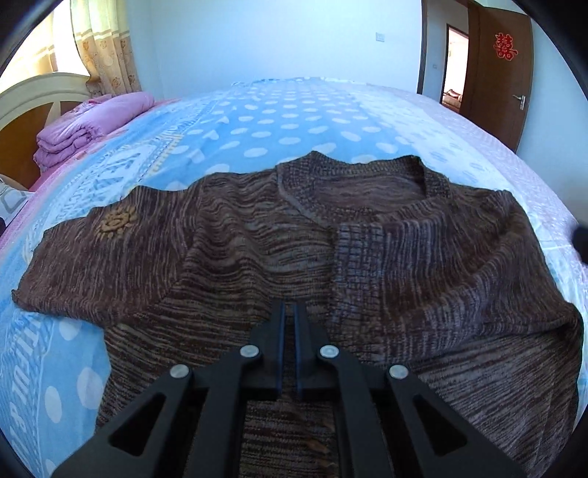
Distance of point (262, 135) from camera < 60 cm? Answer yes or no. Yes.
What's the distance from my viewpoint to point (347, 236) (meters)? 0.128 m.
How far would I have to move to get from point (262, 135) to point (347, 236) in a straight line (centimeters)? 25.7 cm.
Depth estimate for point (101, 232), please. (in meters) 0.166 m.
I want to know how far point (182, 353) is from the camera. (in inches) 4.1 in.
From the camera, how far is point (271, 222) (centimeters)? 15.7 cm.
